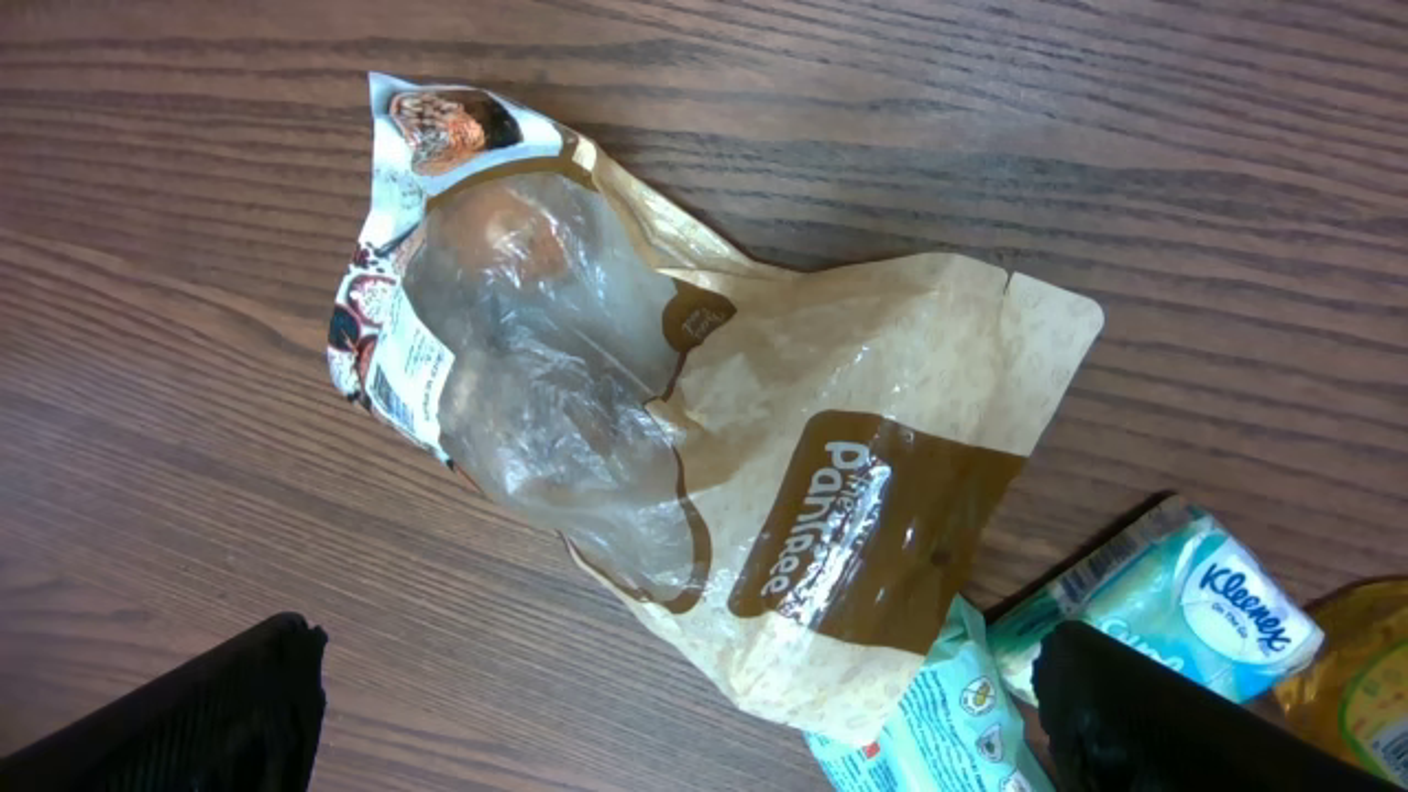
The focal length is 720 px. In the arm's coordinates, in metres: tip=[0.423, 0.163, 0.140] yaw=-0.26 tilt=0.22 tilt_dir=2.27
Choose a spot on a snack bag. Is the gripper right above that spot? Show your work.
Snack bag: pixel (760, 425)
Spot straight below the gripper: (764, 430)
Gap right in the picture ≈ -0.001 m
Gap up in the picture ≈ 0.001 m
Picture right, in the arm's axes = (cos(yaw), sin(yaw)) = (cos(-0.26), sin(-0.26)) = (0.966, -0.257)
Picture up, in the arm's axes = (-sin(yaw), cos(yaw)) = (0.257, 0.966)
Move = gap right × picture right + gap up × picture up = -0.001 × (0.966, -0.257) + 0.001 × (0.257, 0.966) = (-0.001, 0.001) m
Target = tip + move = (0.423, 0.163) + (-0.001, 0.001) = (0.422, 0.164) m
Distance to move = √((-0.001)² + 0.001²) = 0.001 m
Lined up (within 0.02 m)? 0.001 < 0.02, so yes
